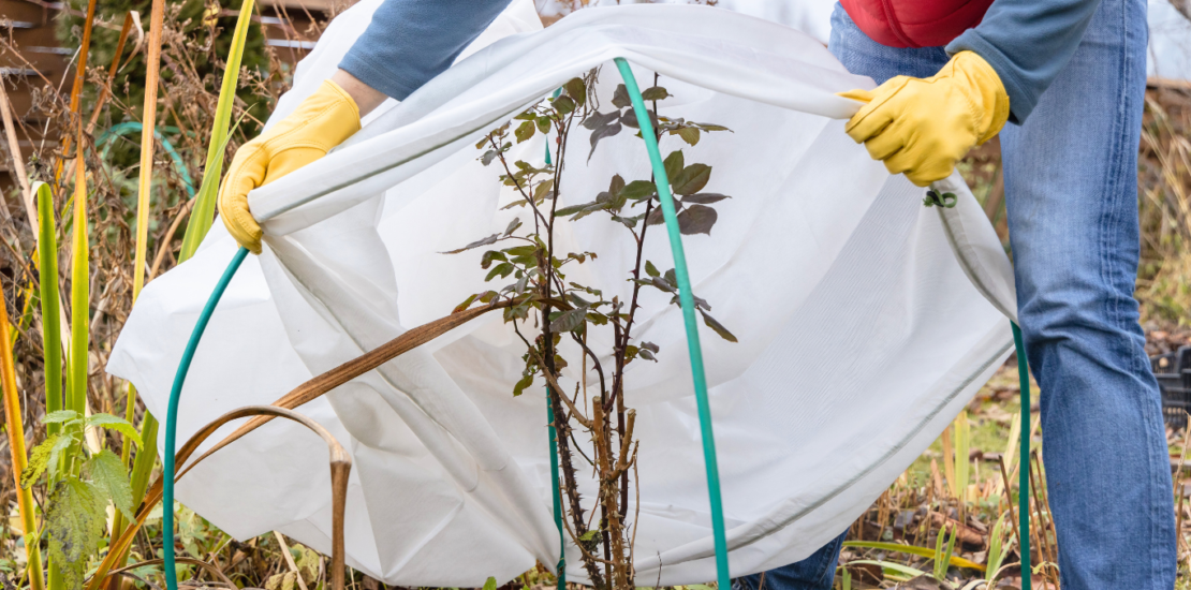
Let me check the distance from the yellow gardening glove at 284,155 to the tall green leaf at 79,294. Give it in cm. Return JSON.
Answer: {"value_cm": 33.0}
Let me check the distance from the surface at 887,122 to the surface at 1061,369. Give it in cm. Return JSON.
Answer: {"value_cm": 30.1}
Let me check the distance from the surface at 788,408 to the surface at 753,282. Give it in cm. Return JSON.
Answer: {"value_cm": 20.8}
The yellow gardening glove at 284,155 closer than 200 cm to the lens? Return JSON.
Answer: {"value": true}
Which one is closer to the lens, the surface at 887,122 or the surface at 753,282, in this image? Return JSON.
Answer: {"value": "surface at 887,122"}
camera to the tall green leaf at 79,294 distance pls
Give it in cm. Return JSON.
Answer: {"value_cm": 112.5}
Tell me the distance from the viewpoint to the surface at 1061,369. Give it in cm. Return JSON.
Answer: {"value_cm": 99.7}
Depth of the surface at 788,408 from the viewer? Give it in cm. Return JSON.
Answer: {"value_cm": 122.8}
